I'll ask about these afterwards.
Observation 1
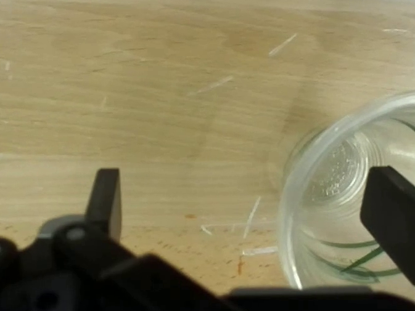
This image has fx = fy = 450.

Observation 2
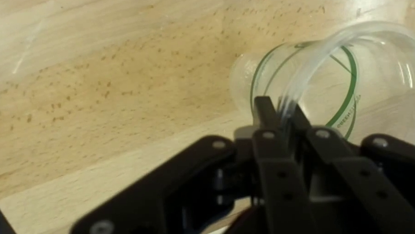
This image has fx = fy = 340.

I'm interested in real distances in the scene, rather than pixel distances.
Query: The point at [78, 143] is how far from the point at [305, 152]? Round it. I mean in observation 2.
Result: 0.21 m
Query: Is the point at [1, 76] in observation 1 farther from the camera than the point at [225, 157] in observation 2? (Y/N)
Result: Y
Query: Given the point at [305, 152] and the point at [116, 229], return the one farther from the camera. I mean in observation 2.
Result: The point at [305, 152]
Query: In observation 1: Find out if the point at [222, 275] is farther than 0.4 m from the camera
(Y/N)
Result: N
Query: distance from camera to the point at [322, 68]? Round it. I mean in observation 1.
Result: 0.26 m
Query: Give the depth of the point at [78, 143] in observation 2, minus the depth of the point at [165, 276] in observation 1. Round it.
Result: 0.19 m
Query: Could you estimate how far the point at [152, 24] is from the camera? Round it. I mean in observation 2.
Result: 0.26 m
